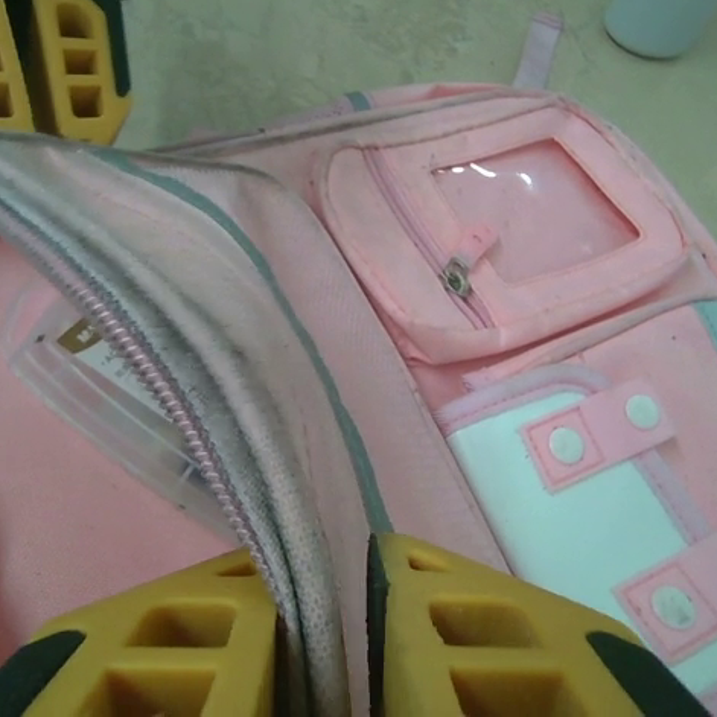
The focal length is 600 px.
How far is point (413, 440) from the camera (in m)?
0.196
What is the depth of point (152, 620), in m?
0.069
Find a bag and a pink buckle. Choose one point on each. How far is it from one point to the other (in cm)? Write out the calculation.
Bag: at (431, 314), depth ≈ 22.1 cm
Pink buckle: at (617, 423), depth ≈ 21.1 cm
Gap across the image ≈ 7.5 cm
Depth gap = 22.1 - 21.1 = 1.0 cm
Distance = sqrt(gap across the image^2 + depth gap^2) = sqrt(7.5^2 + 1.0^2) = 7.6 cm
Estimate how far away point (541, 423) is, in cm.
20.4
